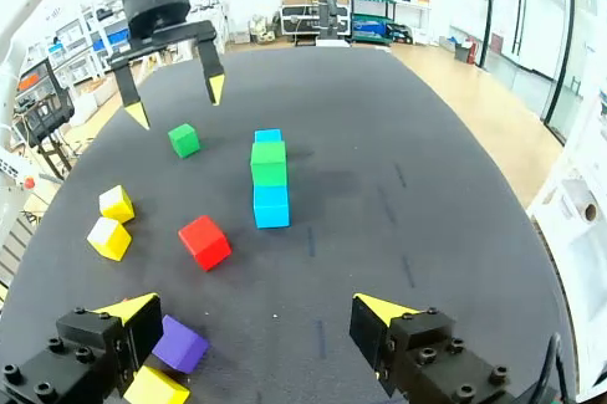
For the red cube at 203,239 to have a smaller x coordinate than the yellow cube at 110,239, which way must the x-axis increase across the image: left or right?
left
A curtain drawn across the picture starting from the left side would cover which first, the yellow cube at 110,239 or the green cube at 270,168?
the yellow cube
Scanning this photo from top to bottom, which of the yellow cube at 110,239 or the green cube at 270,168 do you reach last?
the yellow cube
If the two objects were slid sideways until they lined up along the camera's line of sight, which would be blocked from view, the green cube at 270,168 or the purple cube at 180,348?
the green cube
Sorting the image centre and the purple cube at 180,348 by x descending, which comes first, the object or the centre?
the centre
